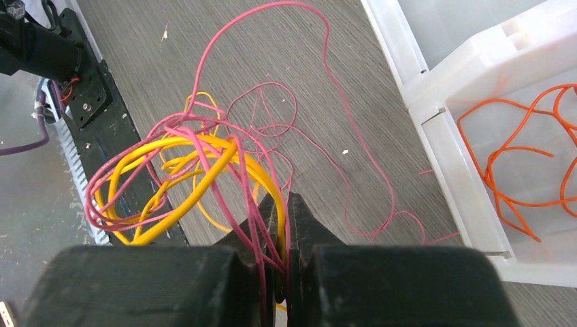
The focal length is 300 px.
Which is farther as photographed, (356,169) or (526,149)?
(356,169)

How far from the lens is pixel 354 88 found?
260 mm

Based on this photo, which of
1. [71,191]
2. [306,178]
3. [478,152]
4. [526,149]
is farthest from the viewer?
[71,191]

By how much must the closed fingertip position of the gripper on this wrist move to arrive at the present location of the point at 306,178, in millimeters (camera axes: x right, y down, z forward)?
(18, -4, 119)

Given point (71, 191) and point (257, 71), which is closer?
point (257, 71)

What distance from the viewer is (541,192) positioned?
7.72 inches

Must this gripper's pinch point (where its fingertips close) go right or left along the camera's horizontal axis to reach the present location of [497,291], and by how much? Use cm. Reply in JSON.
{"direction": "right", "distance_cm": 2.6}

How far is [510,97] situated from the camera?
20.8cm

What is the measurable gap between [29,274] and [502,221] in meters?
0.577

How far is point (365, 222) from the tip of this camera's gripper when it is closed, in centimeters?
11.8

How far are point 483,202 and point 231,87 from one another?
0.250 meters

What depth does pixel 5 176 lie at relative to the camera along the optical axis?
478mm

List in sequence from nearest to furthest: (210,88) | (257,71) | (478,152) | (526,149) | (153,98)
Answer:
(526,149) < (478,152) < (257,71) < (210,88) < (153,98)

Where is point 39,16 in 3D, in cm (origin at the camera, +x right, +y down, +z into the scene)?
(-41.4, -24.4, 48.3)

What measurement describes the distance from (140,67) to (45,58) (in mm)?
119

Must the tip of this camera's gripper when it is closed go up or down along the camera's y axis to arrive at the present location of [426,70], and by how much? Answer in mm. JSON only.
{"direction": "up", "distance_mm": 79}

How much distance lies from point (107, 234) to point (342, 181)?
0.301 m

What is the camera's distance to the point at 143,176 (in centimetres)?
35.2

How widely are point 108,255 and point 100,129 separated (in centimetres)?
43.3

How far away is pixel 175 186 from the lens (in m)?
0.330

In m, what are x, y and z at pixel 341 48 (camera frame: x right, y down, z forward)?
(0.047, -0.106, 0.269)

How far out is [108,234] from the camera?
1.184 ft

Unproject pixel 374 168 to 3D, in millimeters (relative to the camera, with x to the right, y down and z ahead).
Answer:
(70, 3, 245)

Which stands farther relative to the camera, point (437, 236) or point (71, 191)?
point (71, 191)

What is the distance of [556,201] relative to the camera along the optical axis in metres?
0.191

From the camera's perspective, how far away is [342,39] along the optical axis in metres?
0.270

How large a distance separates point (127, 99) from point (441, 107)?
36.7 cm
